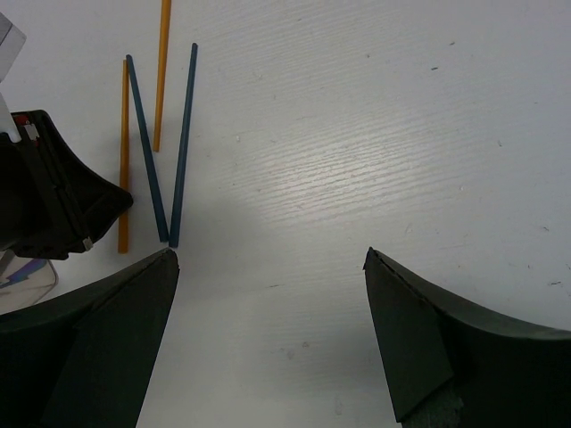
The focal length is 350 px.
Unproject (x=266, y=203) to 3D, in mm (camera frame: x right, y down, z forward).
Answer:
(-16, -13, 293)

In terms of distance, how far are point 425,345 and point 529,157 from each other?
21.7 centimetres

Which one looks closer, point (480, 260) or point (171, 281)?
point (171, 281)

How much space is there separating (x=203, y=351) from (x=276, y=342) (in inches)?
2.64

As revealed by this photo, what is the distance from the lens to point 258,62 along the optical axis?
0.989 feet

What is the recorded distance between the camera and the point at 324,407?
0.889 ft

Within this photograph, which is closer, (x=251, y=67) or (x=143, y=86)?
(x=251, y=67)

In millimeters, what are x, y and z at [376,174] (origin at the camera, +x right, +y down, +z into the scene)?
(69, -35, 269)

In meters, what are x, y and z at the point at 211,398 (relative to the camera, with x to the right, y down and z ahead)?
(-0.064, 0.154, 0.298)

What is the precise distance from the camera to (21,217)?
21.5 cm

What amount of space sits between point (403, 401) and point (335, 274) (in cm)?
17.2

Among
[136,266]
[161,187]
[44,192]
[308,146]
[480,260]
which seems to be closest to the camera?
[136,266]

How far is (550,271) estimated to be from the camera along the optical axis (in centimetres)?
23.4

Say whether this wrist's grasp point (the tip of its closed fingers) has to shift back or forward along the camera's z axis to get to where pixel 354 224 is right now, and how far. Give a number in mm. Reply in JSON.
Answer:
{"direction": "forward", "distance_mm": 122}

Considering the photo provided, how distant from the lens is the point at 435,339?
8.1cm

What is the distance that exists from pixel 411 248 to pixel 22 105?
16.68 inches

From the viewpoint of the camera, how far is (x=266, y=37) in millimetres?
301

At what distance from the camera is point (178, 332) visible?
310 millimetres

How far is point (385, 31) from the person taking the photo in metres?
0.273

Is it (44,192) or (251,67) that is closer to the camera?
(44,192)

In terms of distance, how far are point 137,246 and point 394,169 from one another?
0.780 ft

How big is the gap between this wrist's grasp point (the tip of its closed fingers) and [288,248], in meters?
0.137

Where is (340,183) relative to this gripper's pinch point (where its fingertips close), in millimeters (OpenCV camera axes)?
(49, -45, 127)

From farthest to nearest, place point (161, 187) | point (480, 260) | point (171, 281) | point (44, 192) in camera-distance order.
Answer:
point (161, 187) → point (480, 260) → point (44, 192) → point (171, 281)

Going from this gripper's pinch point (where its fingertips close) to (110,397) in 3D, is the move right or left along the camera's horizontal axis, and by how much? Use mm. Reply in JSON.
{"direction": "left", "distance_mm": 41}

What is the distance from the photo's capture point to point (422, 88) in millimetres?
263
